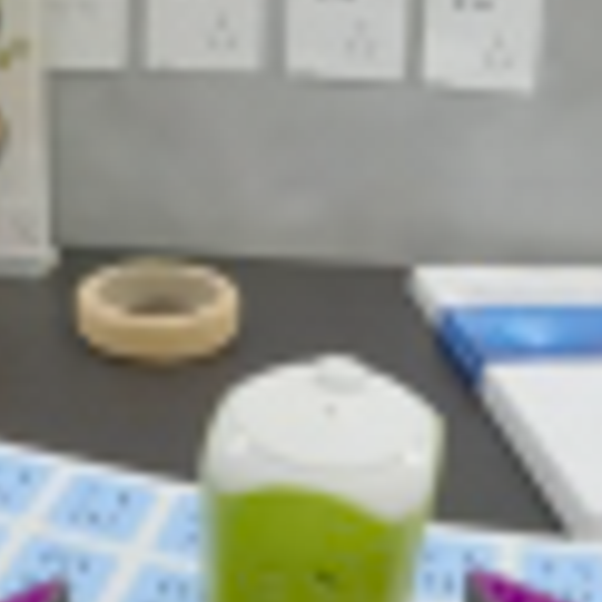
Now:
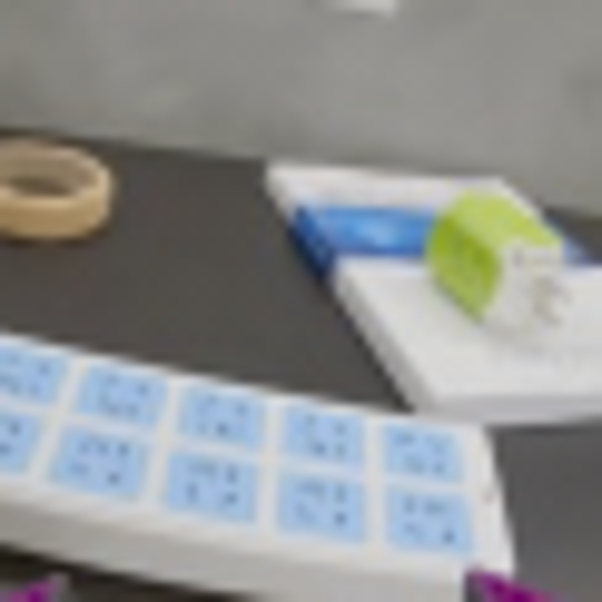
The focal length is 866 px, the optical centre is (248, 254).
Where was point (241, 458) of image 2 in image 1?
hidden
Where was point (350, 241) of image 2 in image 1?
[498, 343]
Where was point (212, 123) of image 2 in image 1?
[351, 230]
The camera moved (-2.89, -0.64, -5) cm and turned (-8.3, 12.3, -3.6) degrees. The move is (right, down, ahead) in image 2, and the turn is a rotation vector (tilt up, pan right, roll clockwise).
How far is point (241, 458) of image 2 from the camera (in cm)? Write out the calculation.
Match in image 1: hidden, so can't triangulate
Estimated depth ≈ 32.7 cm
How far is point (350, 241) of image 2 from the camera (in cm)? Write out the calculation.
Match in image 1: (498, 343)
Lens distortion: too large to triangulate
Estimated depth ≈ 55.7 cm
